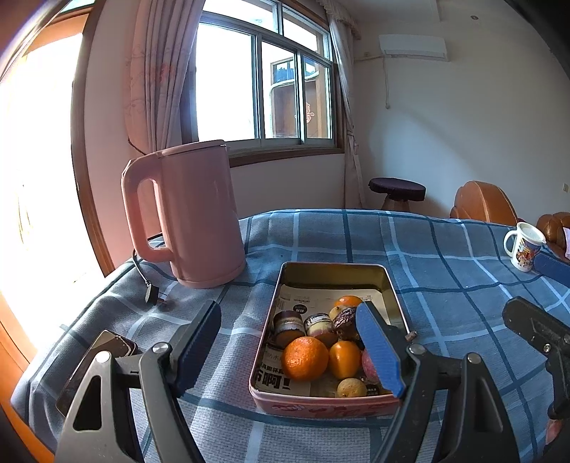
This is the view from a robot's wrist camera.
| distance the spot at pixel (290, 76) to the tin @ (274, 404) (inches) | 82.2 |
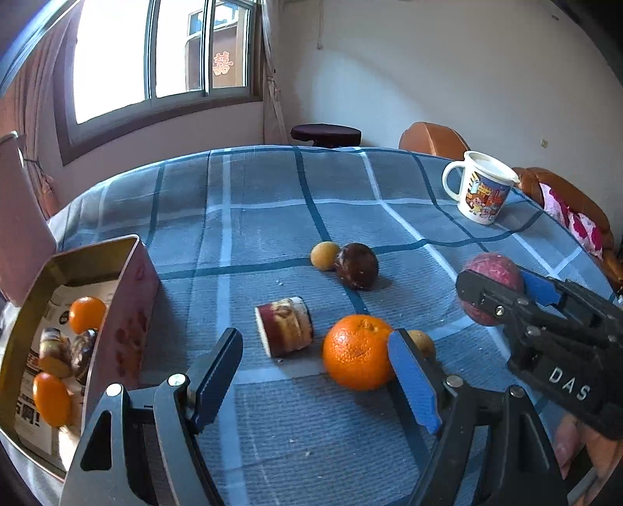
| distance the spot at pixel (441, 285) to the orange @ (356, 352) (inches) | 5.1 |
